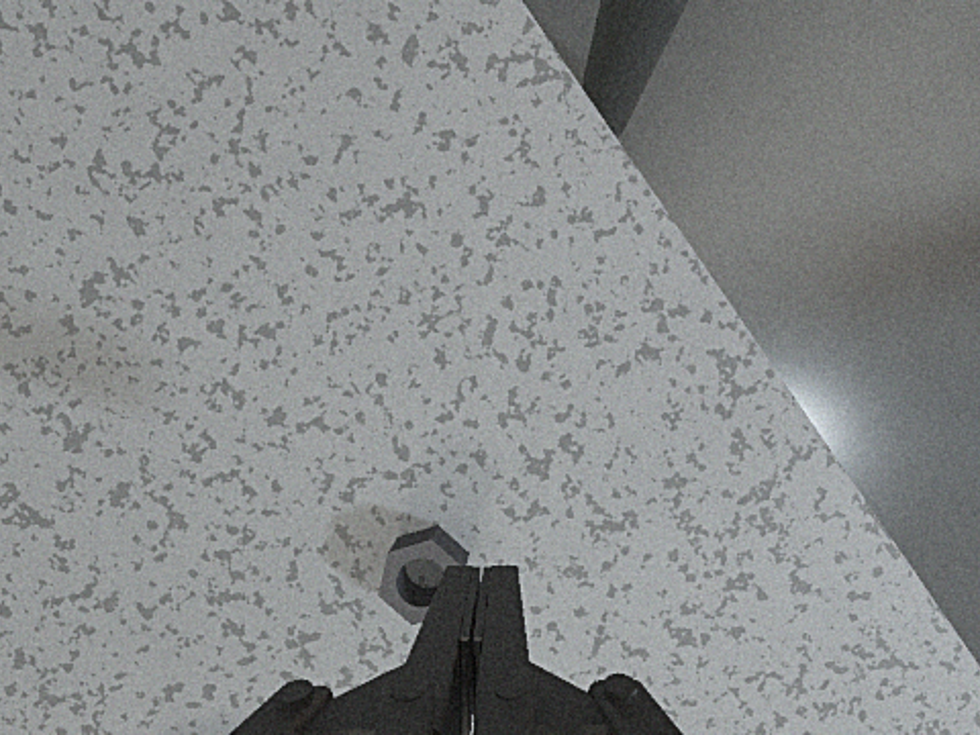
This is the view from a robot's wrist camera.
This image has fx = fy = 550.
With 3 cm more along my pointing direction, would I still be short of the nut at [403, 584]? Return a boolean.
True
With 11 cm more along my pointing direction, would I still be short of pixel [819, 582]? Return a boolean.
False
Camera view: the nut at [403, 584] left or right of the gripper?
Left
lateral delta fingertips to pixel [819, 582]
0.115 m right
